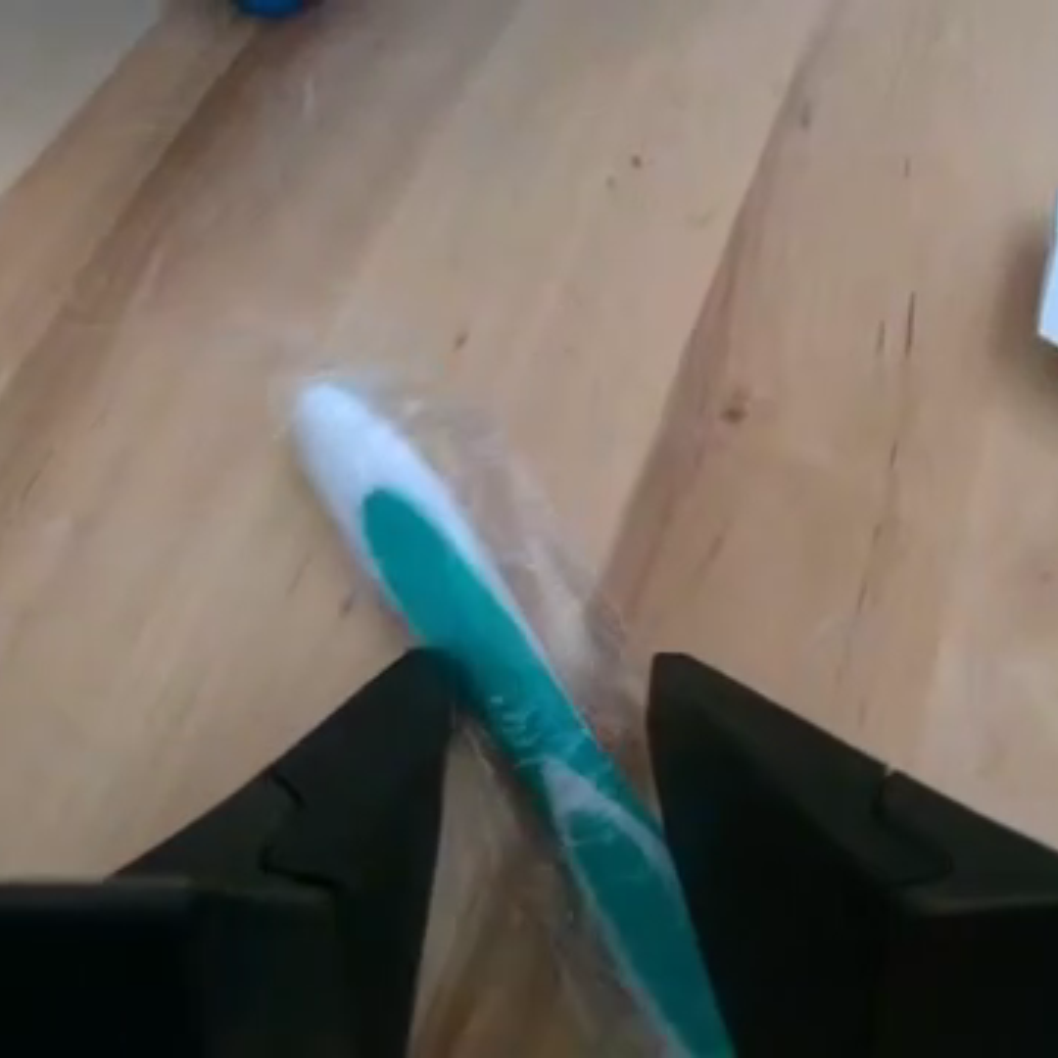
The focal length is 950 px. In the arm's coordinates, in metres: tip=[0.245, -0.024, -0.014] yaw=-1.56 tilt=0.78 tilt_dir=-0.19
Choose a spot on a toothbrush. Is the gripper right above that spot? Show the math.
Toothbrush: pixel (471, 636)
Spot straight below the gripper: (550, 703)
Error right in the picture ~ -0.010 m
Error up in the picture ~ 0.006 m
Picture right, in the arm's axes = (cos(yaw), sin(yaw)) = (cos(-1.56), sin(-1.56)) = (0.011, -1.000)
Picture up, in the arm's axes = (-sin(yaw), cos(yaw)) = (1.000, 0.011)
Move = error right * picture right + error up * picture up = -0.010 * (0.011, -1.000) + 0.006 * (1.000, 0.011) = (0.006, 0.010) m
Goal = tip + move = (0.245, -0.024) + (0.006, 0.010) = (0.251, -0.014) m
Length of the move = sqrt(0.006**2 + 0.010**2) = 0.012 m
Lined up (within 0.02 m)? 0.012 < 0.02, so yes
